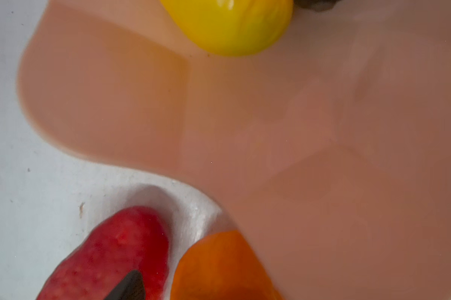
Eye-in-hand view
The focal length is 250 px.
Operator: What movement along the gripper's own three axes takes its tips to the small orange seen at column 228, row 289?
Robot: 0.1cm to the left / 0.6cm down / 0.1cm forward
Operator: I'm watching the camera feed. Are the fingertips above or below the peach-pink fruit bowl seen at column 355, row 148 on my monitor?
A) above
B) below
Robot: B
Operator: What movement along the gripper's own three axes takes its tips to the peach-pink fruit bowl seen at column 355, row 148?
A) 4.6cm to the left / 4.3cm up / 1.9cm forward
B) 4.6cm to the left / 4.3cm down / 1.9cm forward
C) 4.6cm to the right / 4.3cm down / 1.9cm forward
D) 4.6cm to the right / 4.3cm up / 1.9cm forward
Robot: D
